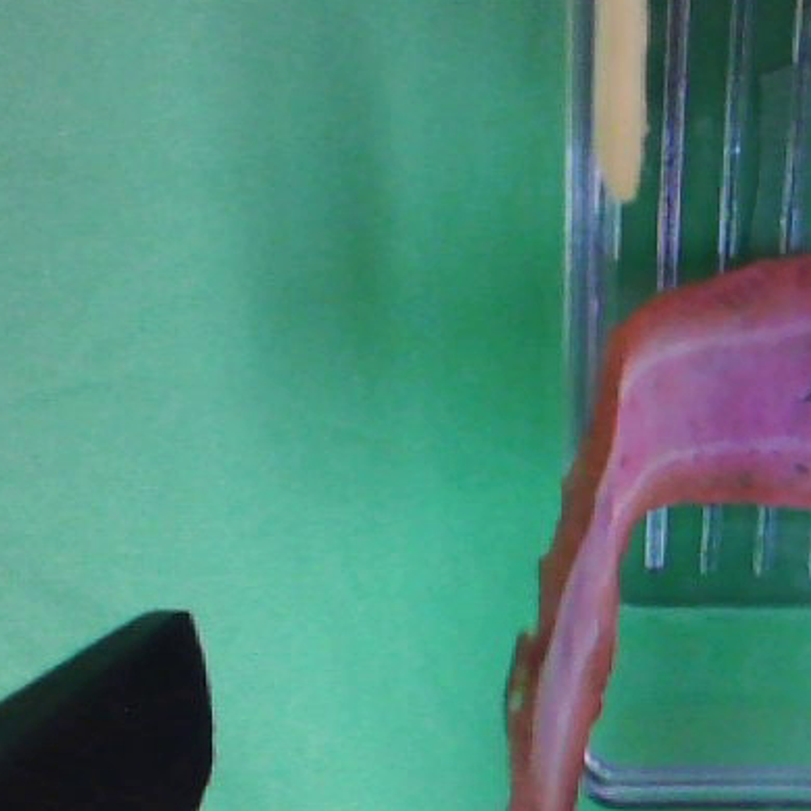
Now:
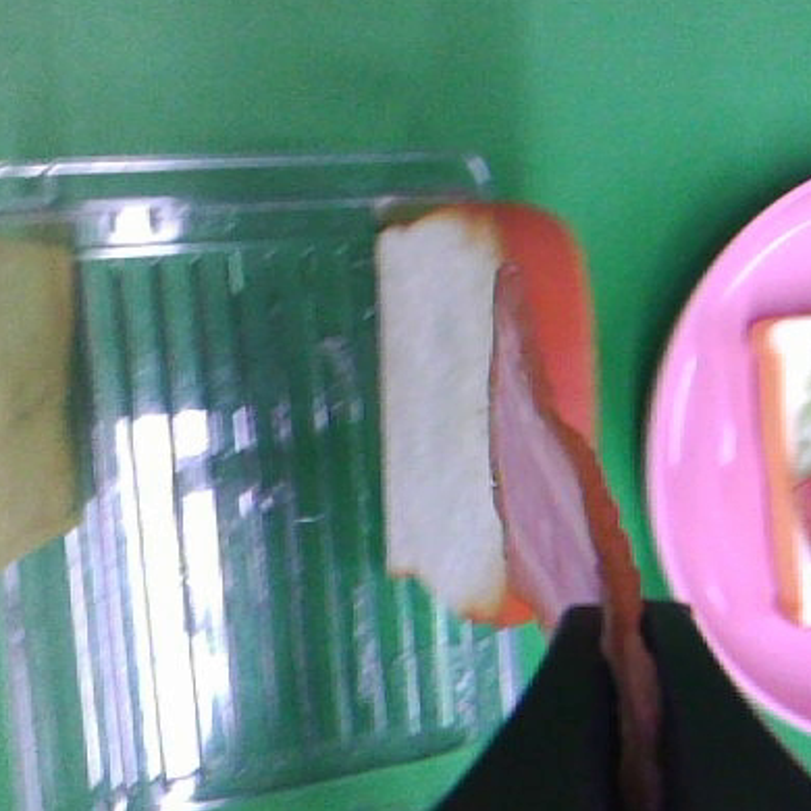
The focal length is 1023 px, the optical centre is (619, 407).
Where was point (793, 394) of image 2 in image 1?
out of view
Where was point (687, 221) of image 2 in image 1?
out of view
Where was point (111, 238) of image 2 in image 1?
out of view
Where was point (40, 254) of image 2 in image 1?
out of view
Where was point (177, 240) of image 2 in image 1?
out of view
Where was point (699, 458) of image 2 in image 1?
out of view
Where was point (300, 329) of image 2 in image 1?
out of view
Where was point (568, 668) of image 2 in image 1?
on the gripper
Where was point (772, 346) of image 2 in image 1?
out of view
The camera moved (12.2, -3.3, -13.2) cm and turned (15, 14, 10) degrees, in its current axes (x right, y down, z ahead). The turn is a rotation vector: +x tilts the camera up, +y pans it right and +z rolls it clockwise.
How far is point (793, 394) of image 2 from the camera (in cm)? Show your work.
Same point in image 1: out of view, so can't triangulate
Estimated depth ≈ 35.7 cm
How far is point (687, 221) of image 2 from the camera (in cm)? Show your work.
Same point in image 1: out of view, so can't triangulate
Estimated depth ≈ 37.0 cm
